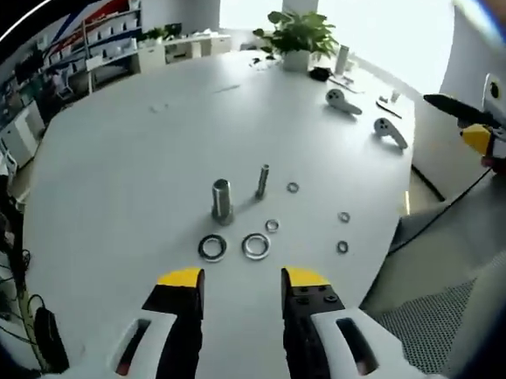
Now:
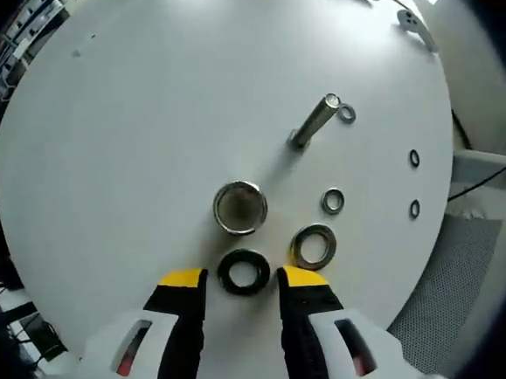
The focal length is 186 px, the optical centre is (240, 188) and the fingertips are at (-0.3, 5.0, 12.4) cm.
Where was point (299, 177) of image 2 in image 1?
[255, 212]
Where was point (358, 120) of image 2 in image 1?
[301, 192]
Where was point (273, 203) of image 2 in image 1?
[238, 220]
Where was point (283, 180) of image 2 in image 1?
[246, 211]
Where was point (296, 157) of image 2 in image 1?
[256, 203]
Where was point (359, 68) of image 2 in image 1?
[323, 161]
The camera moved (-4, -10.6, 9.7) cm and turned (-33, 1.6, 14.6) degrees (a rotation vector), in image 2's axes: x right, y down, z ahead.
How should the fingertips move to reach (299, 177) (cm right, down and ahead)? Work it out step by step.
Match in image 1: (255, 212)
Lens distortion: small
Corrected for the turn = (255, 212) rotated by (33, -1.6, -14.6) degrees = (242, 95)
Shift in y = 95 - 177 = -82 px
Pixels from centre = 95 - 188 = -93 px
Depth = (focal length · move down - pixels from centre · move ahead) / shift = (186 · (-10.6) - (-93) · 9.7) / (-82) = (-1971.6 - (-902.1)) / (-82) = -1069.5 / (-82) = 13.0 cm
Right of the camera ≈ 4.3 cm
Down from the camera ≈ -0.8 cm
Offset = (right, down, depth) - fingertips = (4.3, -0.8, 13.0) - (-0.3, 5.0, 12.4) = (4.6, -5.8, 0.6) cm
Is that point where the fingertips would close? no
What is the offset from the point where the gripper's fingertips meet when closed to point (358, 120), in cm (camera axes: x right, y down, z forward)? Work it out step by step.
Match in image 1: (301, 192)
Lens distortion: too large to triangulate
Depth by eye ≈ 13.5 cm
Right of the camera ≈ 10.7 cm
Down from the camera ≈ -6.2 cm
Offset = (right, down, depth) - fingertips = (10.7, -6.2, 13.5) - (-0.3, 5.0, 12.4) = (11.0, -11.2, 1.1) cm
Is that point where the fingertips would close? no
